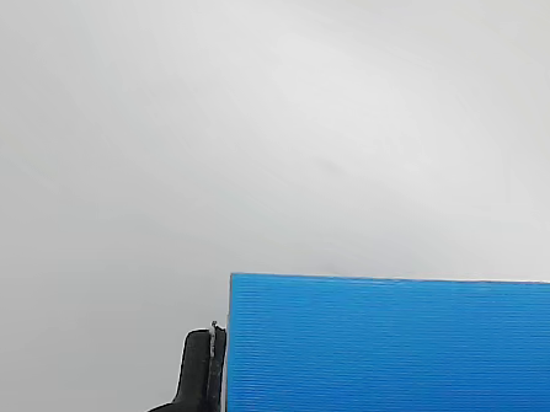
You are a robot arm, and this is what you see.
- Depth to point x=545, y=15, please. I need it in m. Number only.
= 0.221
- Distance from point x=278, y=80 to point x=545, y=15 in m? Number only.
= 0.077
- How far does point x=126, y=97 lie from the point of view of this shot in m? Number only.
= 0.228
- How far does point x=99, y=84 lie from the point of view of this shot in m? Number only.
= 0.229
